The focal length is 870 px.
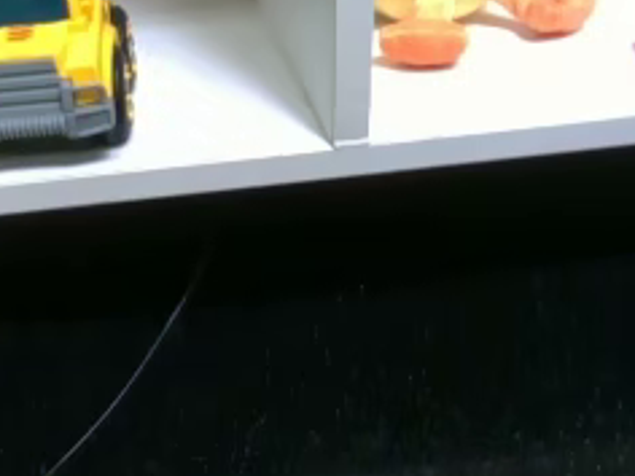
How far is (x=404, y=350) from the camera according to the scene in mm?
367

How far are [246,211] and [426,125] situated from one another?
157 mm

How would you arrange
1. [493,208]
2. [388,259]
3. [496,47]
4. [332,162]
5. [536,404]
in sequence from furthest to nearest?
[493,208], [388,259], [496,47], [536,404], [332,162]

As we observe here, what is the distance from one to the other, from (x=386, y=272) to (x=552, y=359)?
0.085 m

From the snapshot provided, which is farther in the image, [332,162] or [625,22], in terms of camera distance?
[625,22]

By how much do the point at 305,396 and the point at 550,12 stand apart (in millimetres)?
191

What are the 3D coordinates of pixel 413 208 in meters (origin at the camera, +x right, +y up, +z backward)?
(0.047, 0.015, -0.466)

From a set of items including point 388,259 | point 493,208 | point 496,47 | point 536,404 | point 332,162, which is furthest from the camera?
point 493,208

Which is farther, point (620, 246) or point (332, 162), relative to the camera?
point (620, 246)

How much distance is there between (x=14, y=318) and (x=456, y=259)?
20.7cm

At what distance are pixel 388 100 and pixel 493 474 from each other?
0.139 m

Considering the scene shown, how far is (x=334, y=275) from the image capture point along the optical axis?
1.349 feet

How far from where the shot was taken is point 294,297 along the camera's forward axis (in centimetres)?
39.6

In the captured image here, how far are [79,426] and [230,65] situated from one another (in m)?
0.162

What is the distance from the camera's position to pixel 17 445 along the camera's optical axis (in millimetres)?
305

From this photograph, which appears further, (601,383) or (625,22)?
(625,22)

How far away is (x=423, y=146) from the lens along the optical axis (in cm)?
31.5

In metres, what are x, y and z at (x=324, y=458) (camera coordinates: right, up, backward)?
(0.002, -0.079, -0.312)

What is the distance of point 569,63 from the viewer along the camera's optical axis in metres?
0.368

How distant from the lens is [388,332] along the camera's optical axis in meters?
0.378

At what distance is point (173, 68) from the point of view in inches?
14.53

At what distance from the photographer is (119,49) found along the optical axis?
313 millimetres

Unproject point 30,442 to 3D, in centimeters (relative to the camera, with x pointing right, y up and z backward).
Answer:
(-10.5, -7.6, -30.7)
